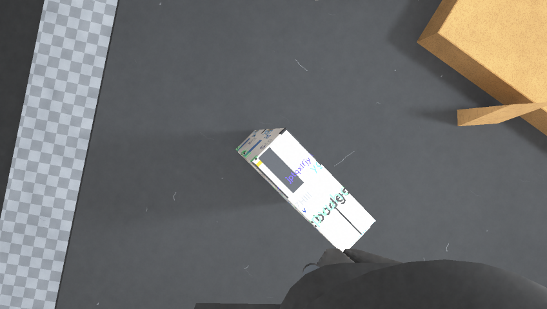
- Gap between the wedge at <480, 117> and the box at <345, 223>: 159 mm
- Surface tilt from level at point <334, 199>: 0°
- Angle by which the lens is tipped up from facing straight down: 9°
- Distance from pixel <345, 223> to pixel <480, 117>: 223 mm
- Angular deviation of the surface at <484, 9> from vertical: 90°
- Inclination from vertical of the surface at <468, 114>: 0°
